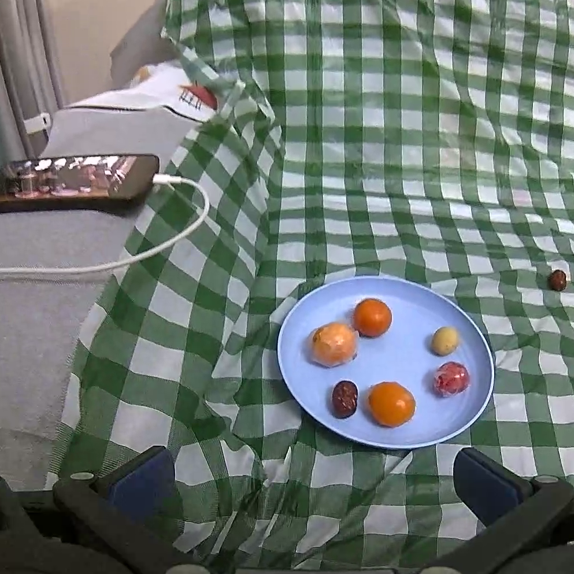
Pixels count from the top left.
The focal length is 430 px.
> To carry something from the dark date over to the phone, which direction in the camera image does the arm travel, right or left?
left
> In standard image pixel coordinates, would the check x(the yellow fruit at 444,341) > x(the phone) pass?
yes
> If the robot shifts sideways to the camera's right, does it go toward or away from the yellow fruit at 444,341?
toward
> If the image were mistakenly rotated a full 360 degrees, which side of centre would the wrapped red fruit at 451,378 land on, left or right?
right
